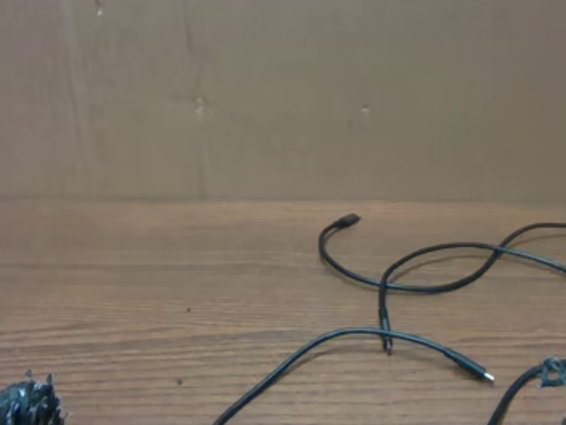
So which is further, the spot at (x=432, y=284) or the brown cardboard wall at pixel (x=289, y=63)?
brown cardboard wall at pixel (x=289, y=63)

